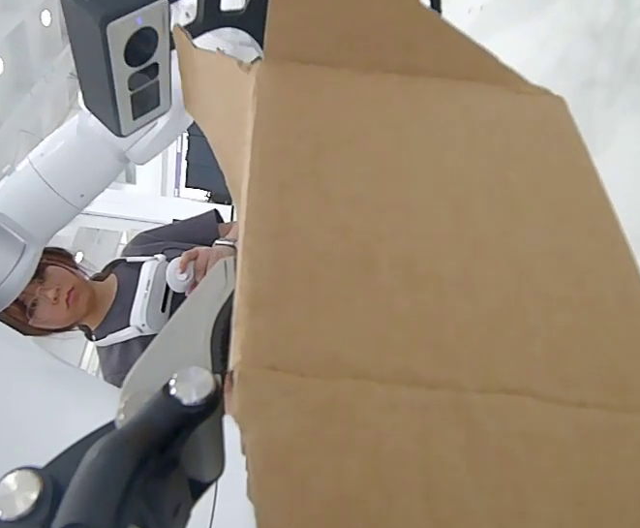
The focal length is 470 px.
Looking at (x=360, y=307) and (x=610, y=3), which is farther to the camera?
(x=610, y=3)

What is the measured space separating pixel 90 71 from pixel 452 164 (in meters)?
0.163

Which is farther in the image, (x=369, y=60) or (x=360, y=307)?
(x=369, y=60)

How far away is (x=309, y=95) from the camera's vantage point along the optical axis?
9.5 centimetres

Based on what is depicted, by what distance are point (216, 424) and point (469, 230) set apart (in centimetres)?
5.5

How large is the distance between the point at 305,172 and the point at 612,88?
27.4 cm

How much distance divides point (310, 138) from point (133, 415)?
6.1 centimetres

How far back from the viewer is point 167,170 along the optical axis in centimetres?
595.6

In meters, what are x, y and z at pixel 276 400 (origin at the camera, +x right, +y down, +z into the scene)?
(-0.006, 0.018, 0.063)

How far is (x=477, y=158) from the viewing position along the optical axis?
3.52 inches

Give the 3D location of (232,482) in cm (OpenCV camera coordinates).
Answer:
(-8.5, 21.0, 44.0)

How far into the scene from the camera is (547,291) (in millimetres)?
76

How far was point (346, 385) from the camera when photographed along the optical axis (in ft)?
0.214

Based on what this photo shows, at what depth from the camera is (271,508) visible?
56mm

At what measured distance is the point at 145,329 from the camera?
2.849 ft

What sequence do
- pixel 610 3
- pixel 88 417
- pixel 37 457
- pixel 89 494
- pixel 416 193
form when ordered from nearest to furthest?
pixel 89 494, pixel 416 193, pixel 610 3, pixel 37 457, pixel 88 417

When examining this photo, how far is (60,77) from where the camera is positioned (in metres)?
5.849

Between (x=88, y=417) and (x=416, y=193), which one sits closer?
(x=416, y=193)

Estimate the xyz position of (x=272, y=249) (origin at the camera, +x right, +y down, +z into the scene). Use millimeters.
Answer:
(-8, -3, 75)

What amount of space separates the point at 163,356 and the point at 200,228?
999mm

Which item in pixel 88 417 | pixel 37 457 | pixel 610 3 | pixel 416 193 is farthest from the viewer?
pixel 88 417

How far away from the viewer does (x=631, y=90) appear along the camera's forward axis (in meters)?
0.263

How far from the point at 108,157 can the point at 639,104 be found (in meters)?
0.449
